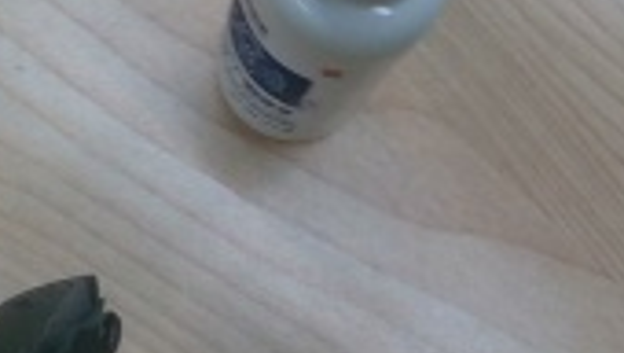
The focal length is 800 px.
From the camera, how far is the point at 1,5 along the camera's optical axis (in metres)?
0.160

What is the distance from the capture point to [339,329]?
15.9 centimetres

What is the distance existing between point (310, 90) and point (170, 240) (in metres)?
0.044

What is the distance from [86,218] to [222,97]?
3.7 cm

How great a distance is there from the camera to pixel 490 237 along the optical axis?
17.1 centimetres

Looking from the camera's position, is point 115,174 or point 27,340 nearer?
point 27,340

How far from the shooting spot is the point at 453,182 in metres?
0.172

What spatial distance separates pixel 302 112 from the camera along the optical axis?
5.72 inches

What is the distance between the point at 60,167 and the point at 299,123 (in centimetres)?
4.7

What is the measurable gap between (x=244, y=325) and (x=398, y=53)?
0.062 m

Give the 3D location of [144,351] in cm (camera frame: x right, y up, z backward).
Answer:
(-3.2, -3.3, -15.0)

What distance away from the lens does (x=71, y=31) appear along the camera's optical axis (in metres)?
0.161

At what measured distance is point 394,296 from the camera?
163 millimetres

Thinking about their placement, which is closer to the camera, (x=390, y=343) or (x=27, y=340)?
(x=27, y=340)

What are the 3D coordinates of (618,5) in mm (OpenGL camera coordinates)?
(71, 39, -192)

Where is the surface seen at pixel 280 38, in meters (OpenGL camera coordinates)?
(-0.005, 0.020, -0.124)

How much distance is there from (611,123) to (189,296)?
103 millimetres

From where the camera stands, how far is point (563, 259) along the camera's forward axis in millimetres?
174

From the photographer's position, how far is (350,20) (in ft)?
0.386

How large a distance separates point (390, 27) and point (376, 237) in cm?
5.7
